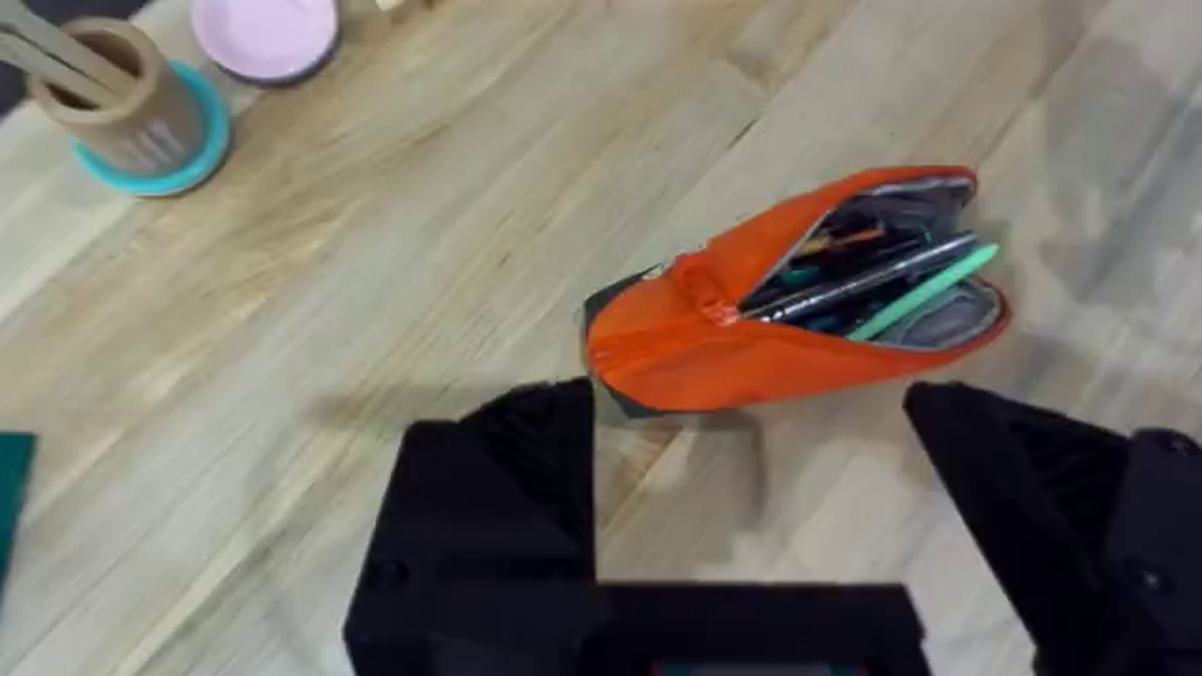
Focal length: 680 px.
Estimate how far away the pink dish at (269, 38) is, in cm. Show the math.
Real size ≈ 7.5 cm
Opposite edges: (200, 42), (335, 42)
Size in the image = 335 - 200 = 135 px
Depth = focal length × real size / size in the image = 680 × 7.5 / 135 = 37.8 cm
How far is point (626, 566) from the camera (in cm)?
38.5
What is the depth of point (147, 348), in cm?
37.2
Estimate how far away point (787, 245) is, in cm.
32.4
